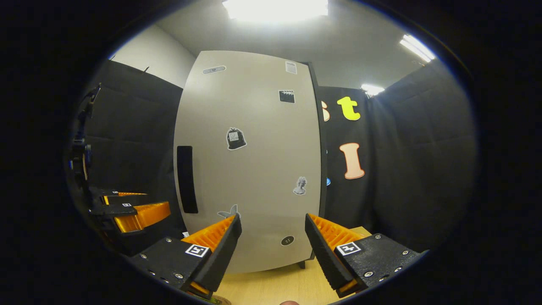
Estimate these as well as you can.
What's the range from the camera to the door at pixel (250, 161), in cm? about 27.5 cm
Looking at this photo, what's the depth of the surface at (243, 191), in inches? about 10.4 in
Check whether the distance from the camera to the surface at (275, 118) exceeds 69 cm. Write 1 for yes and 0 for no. 0
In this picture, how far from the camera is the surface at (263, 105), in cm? about 29.3 cm
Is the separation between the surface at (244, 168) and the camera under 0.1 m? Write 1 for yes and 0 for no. 0
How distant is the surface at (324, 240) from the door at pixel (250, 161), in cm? about 21.9 cm
